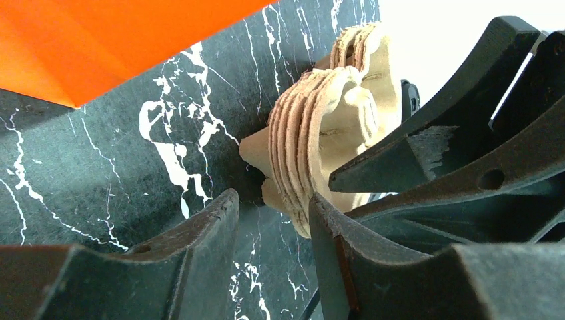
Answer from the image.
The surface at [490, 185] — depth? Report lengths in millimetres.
110
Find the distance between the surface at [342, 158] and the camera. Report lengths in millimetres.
229
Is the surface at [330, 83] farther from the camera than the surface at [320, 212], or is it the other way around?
surface at [330, 83]
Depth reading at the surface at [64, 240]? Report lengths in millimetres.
114
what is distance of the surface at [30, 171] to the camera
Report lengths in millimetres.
106
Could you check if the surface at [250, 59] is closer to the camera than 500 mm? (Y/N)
Y.
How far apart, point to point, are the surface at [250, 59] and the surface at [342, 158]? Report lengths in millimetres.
104
